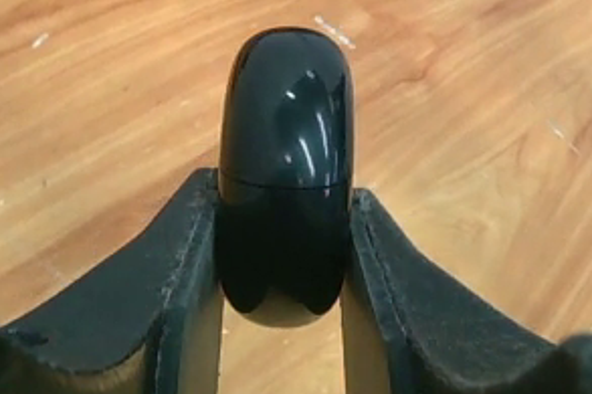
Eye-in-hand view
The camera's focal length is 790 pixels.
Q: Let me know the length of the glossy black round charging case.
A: Around 4.3 cm
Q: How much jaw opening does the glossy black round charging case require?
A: Around 2.0 cm
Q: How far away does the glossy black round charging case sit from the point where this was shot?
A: Around 11.2 cm
